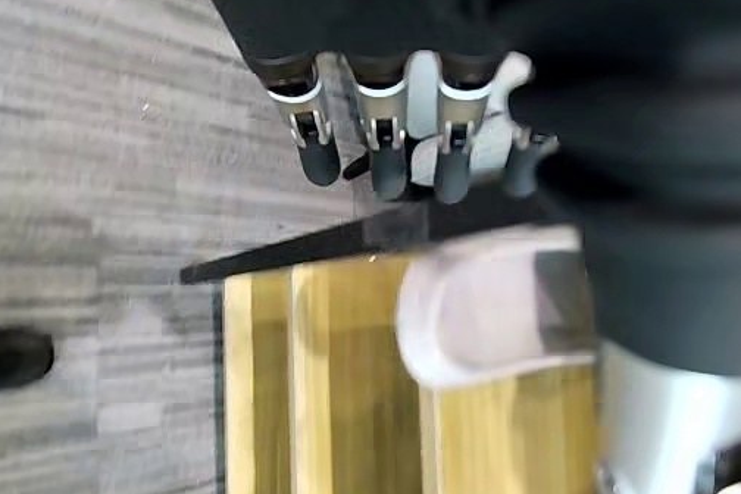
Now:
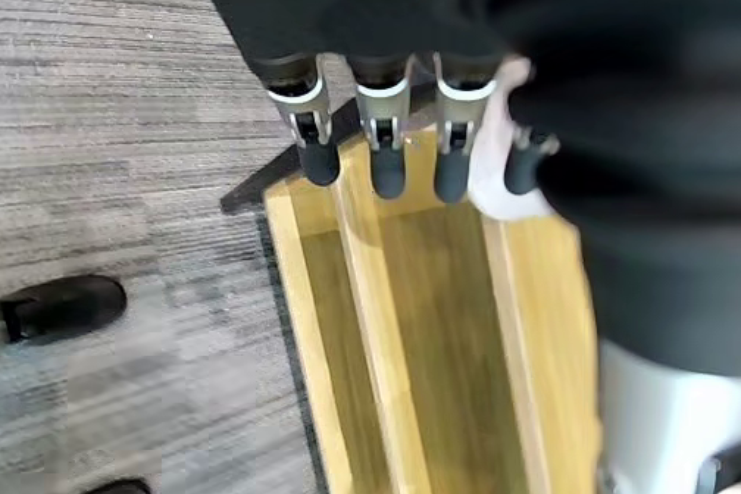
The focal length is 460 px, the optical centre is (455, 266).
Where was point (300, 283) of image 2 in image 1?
[243, 367]
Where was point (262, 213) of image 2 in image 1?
[220, 289]
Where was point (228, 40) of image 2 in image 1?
[223, 118]
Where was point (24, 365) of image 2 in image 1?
out of view
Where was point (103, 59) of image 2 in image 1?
[92, 121]
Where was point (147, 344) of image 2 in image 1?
[65, 410]
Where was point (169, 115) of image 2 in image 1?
[147, 180]
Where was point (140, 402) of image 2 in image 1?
[41, 474]
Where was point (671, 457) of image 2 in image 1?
on the gripper
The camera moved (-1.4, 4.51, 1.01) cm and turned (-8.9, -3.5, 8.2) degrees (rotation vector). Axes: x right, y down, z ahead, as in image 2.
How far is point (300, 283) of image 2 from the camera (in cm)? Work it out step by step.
In image 1: (243, 367)
Lens distortion: small
Corrected for the turn = (243, 367) rotated by (8.9, 3.5, -8.2) degrees = (292, 318)
Disparity in y = 318 - 283 = 35 px
Pixels from centre = 318 - 266 = 52 px
Depth = (focal length * move down - pixels from centre * move ahead) / disparity = (460 * 4.51 - 52 * 1.01) / 35 = (2074.6 - 52.52) / 35 = 2022.08 / 35 = 57.8 cm
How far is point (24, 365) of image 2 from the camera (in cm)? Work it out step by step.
In image 1: out of view, so can't triangulate
Depth by eye ≈ 48.8 cm
